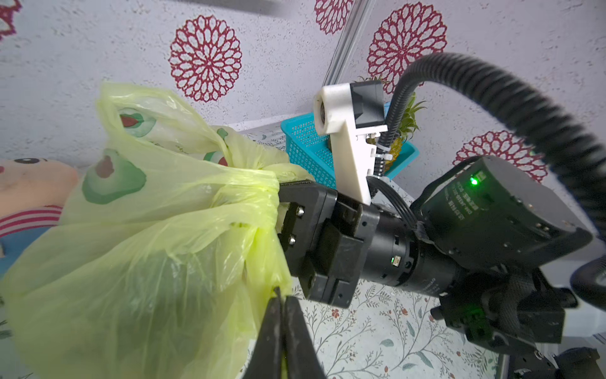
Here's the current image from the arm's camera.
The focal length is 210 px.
Taken left-right from the claw, the plush doll is located 13.0 inches to the left.
Moving straight along its axis, the tool tip reaches the level of the plush doll after 7.5 inches.
